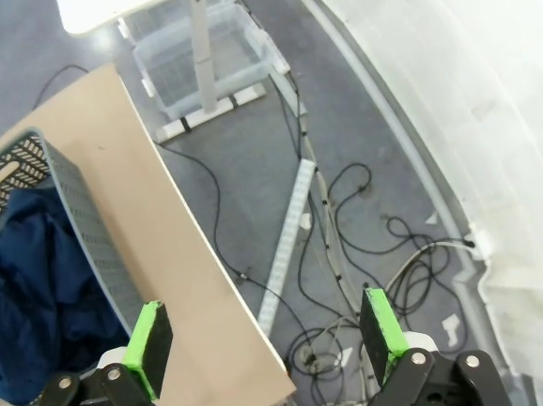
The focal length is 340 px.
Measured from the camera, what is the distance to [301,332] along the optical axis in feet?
4.276

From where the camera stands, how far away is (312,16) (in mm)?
1564

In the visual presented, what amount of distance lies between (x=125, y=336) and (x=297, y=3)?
1732mm

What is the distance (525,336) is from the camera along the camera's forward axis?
108.2 centimetres

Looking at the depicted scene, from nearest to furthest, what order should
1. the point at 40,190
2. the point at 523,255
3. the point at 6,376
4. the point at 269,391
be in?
the point at 6,376, the point at 40,190, the point at 269,391, the point at 523,255

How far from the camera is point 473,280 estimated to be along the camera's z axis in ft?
4.493

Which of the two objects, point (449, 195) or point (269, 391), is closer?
point (269, 391)

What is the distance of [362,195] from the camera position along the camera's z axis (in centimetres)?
142.1

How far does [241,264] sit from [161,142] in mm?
618

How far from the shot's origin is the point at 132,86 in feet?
4.687

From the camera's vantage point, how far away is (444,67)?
3.500 feet

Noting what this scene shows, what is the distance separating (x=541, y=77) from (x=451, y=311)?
1.087 m

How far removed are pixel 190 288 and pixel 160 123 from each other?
1128 mm

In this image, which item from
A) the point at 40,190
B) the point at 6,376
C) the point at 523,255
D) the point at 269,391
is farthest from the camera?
the point at 523,255

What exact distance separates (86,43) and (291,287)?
1562 millimetres

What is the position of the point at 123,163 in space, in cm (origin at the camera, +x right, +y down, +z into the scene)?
(-21.8, -6.0, 47.3)

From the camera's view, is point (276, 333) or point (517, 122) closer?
point (517, 122)

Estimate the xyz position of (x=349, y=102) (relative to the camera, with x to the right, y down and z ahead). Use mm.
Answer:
(355, -461, 1492)

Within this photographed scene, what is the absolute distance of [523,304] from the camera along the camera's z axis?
3.434 feet

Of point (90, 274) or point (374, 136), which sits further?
point (374, 136)

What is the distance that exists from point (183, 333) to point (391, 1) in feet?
4.342

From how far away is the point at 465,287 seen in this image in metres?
1.368

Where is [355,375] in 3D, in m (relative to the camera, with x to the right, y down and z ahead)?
(0.351, 0.723, 1.280)
